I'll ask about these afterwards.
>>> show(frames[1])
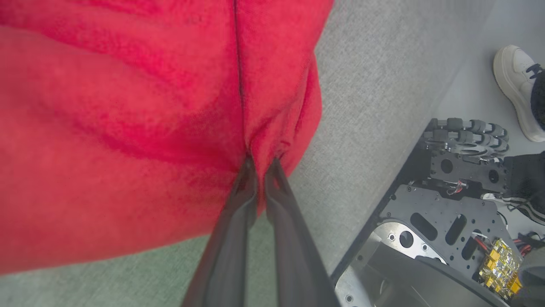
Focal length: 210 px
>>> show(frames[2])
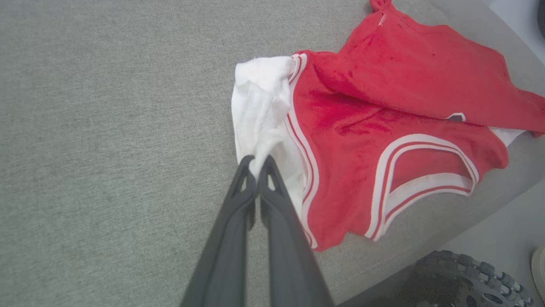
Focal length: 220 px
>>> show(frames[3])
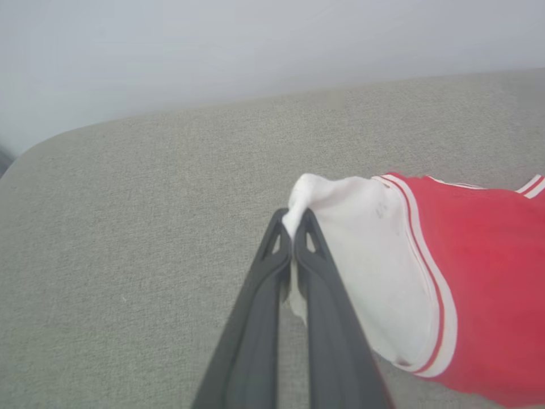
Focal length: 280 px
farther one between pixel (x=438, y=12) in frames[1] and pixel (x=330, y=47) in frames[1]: Pixel (x=438, y=12) in frames[1].
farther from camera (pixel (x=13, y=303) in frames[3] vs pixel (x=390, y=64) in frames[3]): Pixel (x=390, y=64) in frames[3].
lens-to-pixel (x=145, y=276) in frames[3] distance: 261 mm.
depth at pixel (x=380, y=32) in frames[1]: 138 mm.
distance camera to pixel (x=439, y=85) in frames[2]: 271 mm.
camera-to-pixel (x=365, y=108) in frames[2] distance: 225 mm.
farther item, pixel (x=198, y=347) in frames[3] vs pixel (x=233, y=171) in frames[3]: Pixel (x=233, y=171) in frames[3].
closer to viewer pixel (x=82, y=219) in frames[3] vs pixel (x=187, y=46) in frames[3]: Pixel (x=82, y=219) in frames[3].
